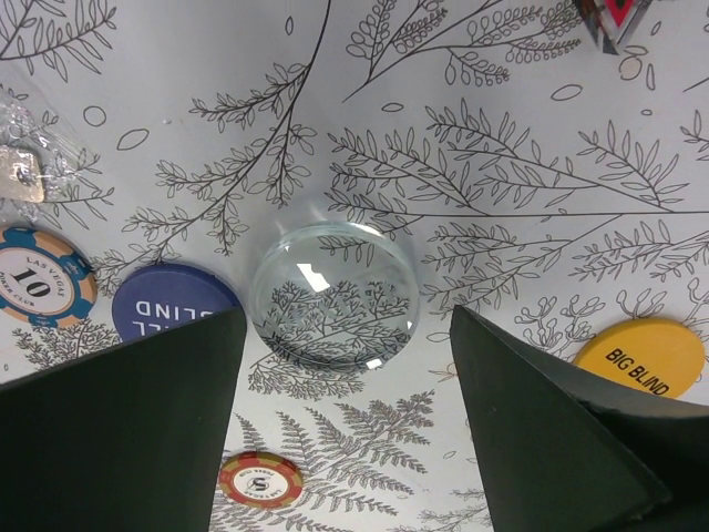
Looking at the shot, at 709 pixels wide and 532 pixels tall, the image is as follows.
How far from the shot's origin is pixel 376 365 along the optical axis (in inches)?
6.60

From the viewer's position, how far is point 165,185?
5.22 inches

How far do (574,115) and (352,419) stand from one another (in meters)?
0.140

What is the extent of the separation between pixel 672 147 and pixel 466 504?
18.3 cm

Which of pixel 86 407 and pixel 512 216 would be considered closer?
pixel 86 407

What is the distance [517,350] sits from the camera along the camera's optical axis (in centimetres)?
10.2

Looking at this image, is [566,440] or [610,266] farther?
[610,266]

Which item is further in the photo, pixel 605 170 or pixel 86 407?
pixel 605 170

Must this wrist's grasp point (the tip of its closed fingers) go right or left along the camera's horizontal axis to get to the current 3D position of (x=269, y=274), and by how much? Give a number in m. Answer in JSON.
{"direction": "left", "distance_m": 0.026}

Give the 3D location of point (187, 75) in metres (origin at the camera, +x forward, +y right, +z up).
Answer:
(0.117, -0.045, 0.052)

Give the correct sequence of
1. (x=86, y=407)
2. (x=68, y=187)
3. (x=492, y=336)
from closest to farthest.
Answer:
(x=86, y=407), (x=492, y=336), (x=68, y=187)

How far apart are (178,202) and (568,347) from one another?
148mm

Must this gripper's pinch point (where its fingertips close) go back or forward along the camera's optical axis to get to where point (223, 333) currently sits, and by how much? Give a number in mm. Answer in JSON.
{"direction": "back", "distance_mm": 24}

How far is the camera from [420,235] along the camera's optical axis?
0.461ft

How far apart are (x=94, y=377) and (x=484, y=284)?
0.389 ft

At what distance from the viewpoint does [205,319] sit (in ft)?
0.408

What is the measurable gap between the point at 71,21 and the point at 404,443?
19.0 centimetres

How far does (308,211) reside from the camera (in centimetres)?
13.6

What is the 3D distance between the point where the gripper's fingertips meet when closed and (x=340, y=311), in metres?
0.007

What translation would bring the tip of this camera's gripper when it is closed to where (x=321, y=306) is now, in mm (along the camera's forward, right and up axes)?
(6, -9, 4)

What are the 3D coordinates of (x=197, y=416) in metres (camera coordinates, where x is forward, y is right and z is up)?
(0.104, -0.037, -0.036)

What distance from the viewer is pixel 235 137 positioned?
12.5 centimetres

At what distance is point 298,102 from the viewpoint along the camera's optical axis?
12.0 cm

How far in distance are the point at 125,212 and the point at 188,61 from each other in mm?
52

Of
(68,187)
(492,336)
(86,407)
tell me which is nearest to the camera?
(86,407)

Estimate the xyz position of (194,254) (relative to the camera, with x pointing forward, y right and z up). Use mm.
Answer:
(145, -53, 4)

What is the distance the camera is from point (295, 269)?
14.7 cm
